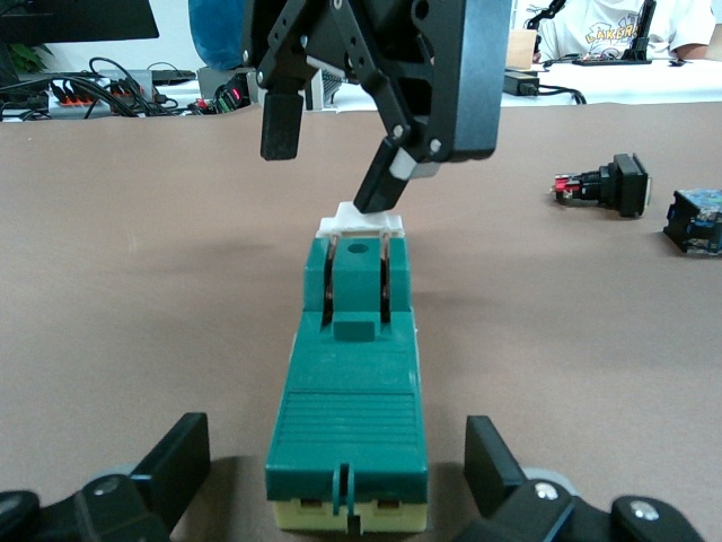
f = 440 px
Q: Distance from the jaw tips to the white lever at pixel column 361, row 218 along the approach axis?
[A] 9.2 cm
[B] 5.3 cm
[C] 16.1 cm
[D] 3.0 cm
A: [B]
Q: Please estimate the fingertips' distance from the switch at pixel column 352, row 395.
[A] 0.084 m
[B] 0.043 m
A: [B]
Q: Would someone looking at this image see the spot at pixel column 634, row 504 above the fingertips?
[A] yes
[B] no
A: [B]
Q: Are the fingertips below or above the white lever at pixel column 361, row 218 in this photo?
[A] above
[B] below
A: [B]
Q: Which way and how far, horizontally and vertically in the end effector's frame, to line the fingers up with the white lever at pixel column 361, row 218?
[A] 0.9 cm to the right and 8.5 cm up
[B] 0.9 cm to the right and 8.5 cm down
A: [A]
